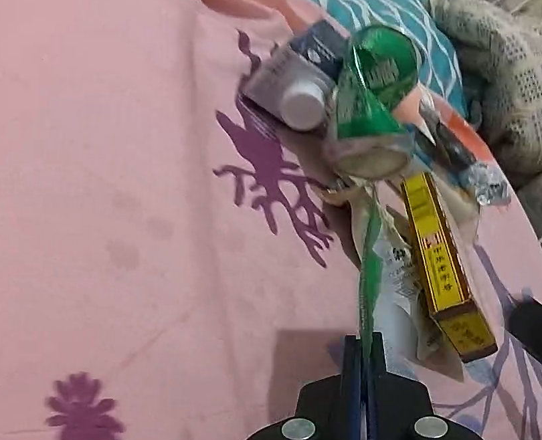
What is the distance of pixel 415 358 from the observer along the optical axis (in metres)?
0.214

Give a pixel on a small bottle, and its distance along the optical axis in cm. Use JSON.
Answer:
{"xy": [299, 83], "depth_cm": 24.6}

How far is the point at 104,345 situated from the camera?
131 mm

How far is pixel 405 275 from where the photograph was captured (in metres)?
0.219

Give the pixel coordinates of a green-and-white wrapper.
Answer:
(370,262)

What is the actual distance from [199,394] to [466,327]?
0.142m

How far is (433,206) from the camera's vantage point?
240 mm

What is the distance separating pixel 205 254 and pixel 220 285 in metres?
0.016

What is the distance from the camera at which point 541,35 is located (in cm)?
70.6

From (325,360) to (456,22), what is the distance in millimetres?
801

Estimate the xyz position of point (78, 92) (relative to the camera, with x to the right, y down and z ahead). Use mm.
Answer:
(-102, -66, 190)

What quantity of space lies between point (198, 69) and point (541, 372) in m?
0.376

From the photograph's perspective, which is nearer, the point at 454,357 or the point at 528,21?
the point at 454,357

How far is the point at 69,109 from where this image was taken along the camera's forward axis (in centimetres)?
18.1

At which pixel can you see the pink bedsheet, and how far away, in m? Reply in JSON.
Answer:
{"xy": [37, 202], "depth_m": 0.146}

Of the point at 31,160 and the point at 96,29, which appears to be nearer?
the point at 31,160

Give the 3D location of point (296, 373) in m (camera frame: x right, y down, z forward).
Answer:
(0.009, 0.065, 0.168)

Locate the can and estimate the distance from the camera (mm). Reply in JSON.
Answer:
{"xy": [372, 102], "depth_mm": 224}

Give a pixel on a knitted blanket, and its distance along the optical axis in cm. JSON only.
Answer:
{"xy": [526, 68], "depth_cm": 59.7}

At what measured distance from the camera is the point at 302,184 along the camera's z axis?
0.251 metres

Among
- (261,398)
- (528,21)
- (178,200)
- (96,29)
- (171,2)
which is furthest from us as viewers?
(528,21)

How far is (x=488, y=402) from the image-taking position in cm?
22.6
